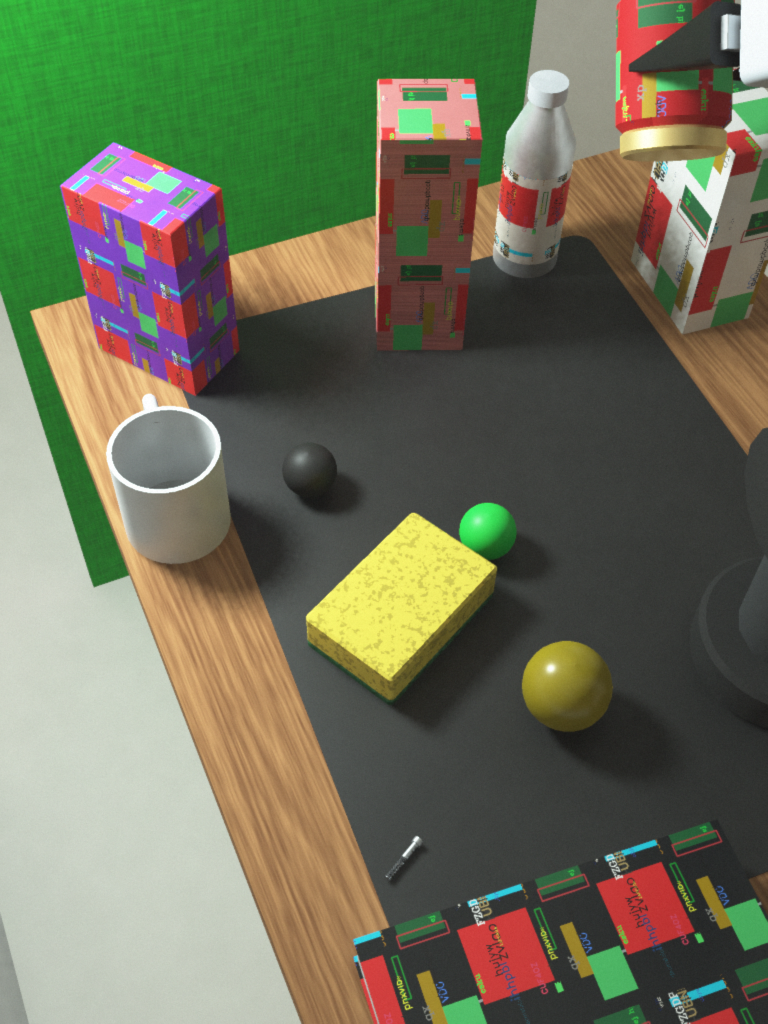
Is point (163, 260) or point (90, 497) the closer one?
point (163, 260)

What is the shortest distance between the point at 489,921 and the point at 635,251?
0.602 m

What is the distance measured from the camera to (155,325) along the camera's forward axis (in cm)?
91.4

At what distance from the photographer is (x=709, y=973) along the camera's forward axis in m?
0.664

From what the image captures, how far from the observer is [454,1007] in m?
0.651

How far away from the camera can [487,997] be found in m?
0.654

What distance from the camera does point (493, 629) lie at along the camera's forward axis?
83.1cm

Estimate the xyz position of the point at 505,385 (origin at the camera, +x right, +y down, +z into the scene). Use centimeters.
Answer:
(9.6, -10.0, 96.7)

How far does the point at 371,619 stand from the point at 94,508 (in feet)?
2.932

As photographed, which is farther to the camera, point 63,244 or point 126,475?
point 63,244

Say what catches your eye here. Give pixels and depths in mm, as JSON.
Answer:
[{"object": "bolt", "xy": [404, 857], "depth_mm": 728}, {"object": "ball", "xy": [567, 686], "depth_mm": 745}]

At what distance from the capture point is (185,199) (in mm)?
847

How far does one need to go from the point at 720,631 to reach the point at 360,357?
1.198ft

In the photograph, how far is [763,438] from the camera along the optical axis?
67.9 cm

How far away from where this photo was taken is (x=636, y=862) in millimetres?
701

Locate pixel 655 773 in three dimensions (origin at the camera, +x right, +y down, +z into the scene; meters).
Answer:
(0.171, 0.165, 0.769)

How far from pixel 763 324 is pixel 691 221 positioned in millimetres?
125

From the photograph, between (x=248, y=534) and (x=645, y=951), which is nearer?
(x=645, y=951)
